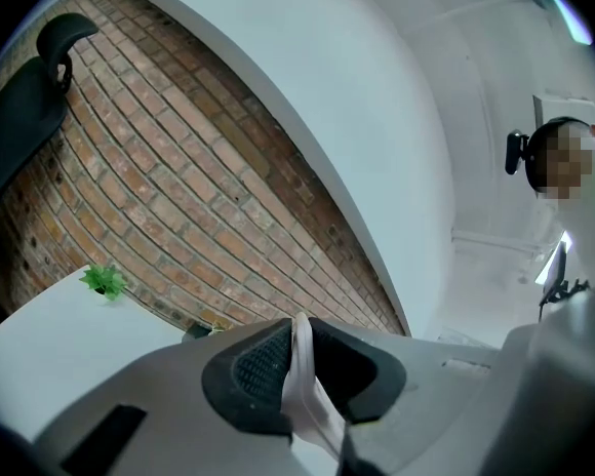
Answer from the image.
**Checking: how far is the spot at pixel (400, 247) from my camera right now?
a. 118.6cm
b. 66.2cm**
b. 66.2cm

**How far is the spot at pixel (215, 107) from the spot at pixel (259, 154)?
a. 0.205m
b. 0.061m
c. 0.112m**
a. 0.205m

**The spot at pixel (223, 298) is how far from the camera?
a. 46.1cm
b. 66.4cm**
a. 46.1cm

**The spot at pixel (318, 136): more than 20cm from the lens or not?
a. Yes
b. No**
a. Yes

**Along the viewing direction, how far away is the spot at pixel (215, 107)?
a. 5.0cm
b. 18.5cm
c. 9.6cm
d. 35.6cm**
d. 35.6cm

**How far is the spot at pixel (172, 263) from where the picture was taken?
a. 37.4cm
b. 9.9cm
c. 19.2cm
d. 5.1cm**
a. 37.4cm

